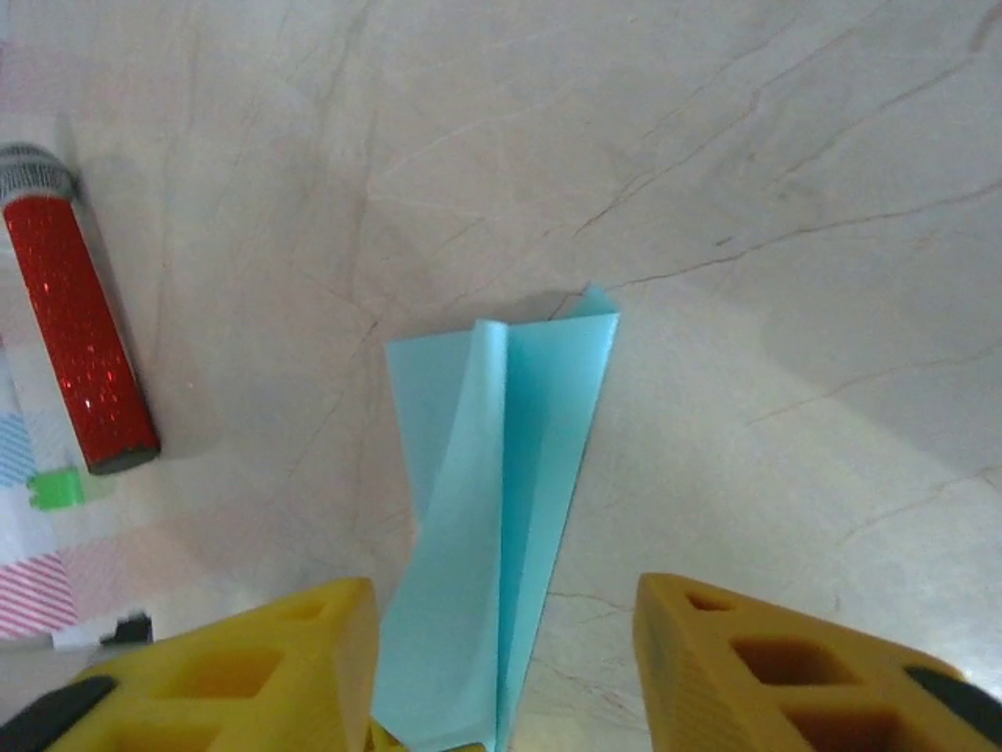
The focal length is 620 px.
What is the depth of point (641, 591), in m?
0.092
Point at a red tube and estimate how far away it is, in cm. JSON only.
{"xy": [113, 423], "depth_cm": 36.6}
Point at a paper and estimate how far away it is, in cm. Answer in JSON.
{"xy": [495, 398], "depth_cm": 17.9}
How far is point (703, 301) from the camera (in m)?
0.136
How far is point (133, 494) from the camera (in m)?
0.437
